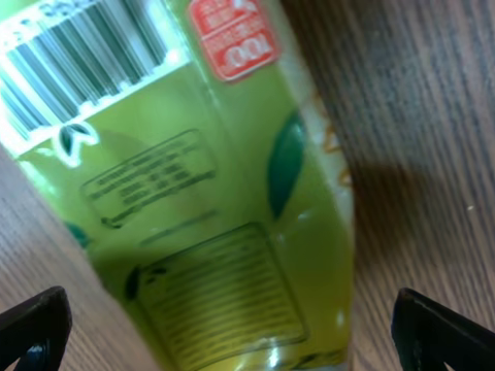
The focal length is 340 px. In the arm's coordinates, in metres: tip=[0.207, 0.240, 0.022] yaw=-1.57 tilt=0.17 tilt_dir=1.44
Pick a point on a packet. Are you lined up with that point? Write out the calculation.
Packet: at (145, 97)
Going straight down, the gripper lands at: (228, 306)
Gap right in the image ≈ -0.012 m
Gap up in the image ≈ 0.060 m
Image right, in the arm's axes = (cos(yaw), sin(yaw)) = (cos(-1.57), sin(-1.57)) = (0.001, -1.000)
Image up, in the arm's axes = (-sin(yaw), cos(yaw)) = (1.000, 0.001)
Move = gap right × image right + gap up × image up = -0.012 × (0.001, -1.000) + 0.060 × (1.000, 0.001) = (0.060, 0.012) m
New position = tip + move = (0.207, 0.240) + (0.060, 0.012) = (0.267, 0.252) m
Length of the move = √(0.060² + 0.012²) = 0.061 m
Lined up (within 0.02 m)? 0.061 ≥ 0.02, so no
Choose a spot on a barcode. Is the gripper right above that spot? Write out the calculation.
Barcode: at (93, 55)
Going straight down, the gripper lands at: (228, 306)
Gap right in the image ≈ -0.020 m
Gap up in the image ≈ 0.067 m
Image right, in the arm's axes = (cos(yaw), sin(yaw)) = (cos(-1.57), sin(-1.57)) = (0.001, -1.000)
Image up, in the arm's axes = (-sin(yaw), cos(yaw)) = (1.000, 0.001)
Move = gap right × image right + gap up × image up = -0.020 × (0.001, -1.000) + 0.067 × (1.000, 0.001) = (0.067, 0.020) m
New position = tip + move = (0.207, 0.240) + (0.067, 0.020) = (0.274, 0.260) m
Length of the move = √(0.067² + 0.020²) = 0.070 m
Lined up (within 0.02 m)? 0.070 ≥ 0.02, so no
